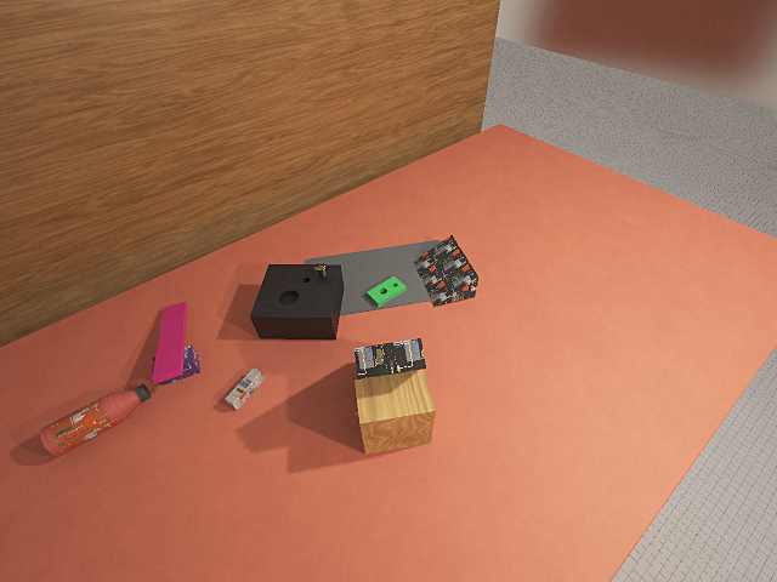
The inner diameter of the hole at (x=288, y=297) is 4.1 cm.
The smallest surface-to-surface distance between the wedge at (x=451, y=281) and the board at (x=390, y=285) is 4.6 cm.
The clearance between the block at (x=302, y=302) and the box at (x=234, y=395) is 8.5 cm.
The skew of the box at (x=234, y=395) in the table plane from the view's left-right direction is 60°.
